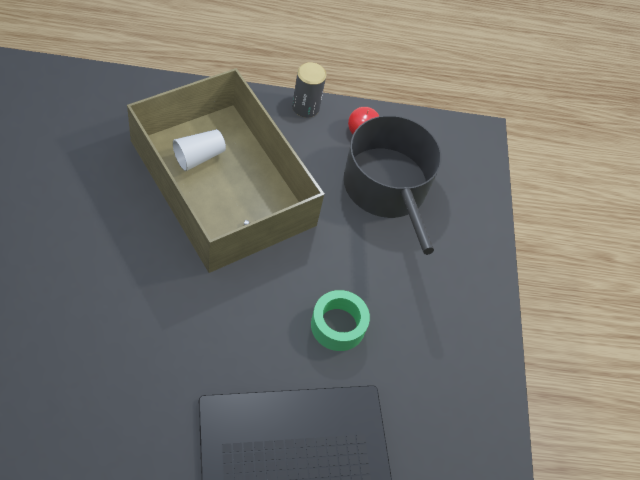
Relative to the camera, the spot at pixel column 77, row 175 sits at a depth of 6 feet.
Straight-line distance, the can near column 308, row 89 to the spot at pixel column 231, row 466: 3 feet.
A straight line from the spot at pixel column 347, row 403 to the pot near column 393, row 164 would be 2 feet long.
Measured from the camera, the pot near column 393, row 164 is 6 feet away.
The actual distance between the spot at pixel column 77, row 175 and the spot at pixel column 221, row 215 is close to 1 foot.
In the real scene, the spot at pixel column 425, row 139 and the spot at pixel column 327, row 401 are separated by 2 feet, point to point.
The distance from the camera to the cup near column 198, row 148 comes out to 6 feet.
